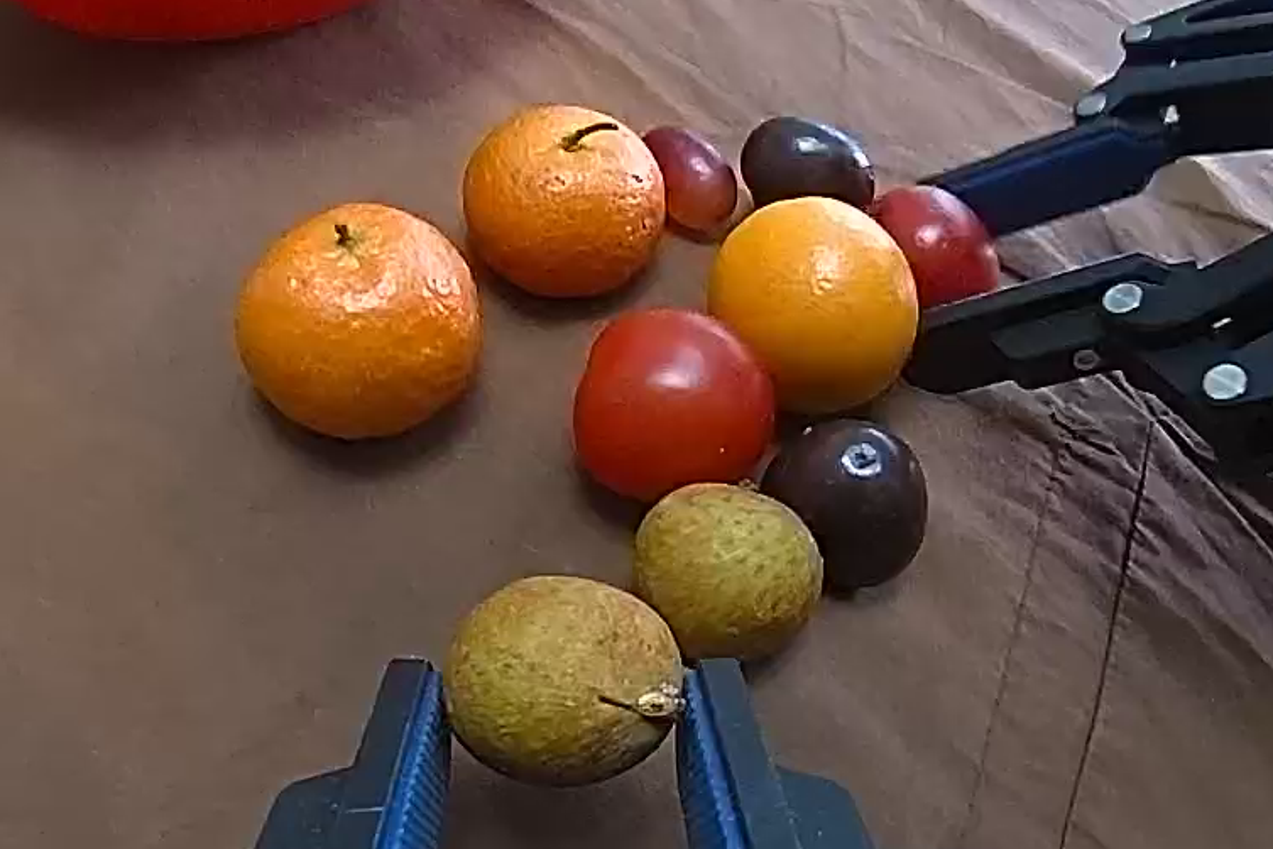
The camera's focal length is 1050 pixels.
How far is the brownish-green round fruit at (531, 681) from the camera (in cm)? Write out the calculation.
Physical size: about 2.7 cm
Endpoints: (443, 681), (682, 681)
Size in pixels = 682 - 443 = 239 px
Distance = focal length * physical size / size in pixels = 1050 * 2.7 / 239 = 11.9 cm
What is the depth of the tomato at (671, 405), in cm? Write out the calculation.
Physical size: about 3.3 cm
Endpoints: (573, 405), (775, 405)
Size in pixels = 775 - 573 = 202 px
Distance = focal length * physical size / size in pixels = 1050 * 3.3 / 202 = 17.2 cm
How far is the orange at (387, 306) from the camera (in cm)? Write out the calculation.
Physical size: about 4.0 cm
Endpoints: (253, 382), (466, 263)
Size in pixels = sqrt((466 - 253)^2 + (382 - 263)^2) = 244 px
Distance = focal length * physical size / size in pixels = 1050 * 4.0 / 244 = 17.2 cm
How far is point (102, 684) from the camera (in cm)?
15.1
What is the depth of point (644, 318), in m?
0.17
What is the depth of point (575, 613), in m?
0.12
